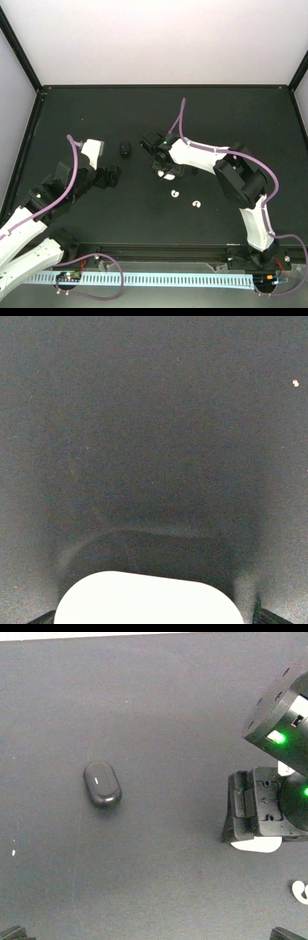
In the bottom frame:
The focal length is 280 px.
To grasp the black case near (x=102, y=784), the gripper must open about 3.9 centimetres.
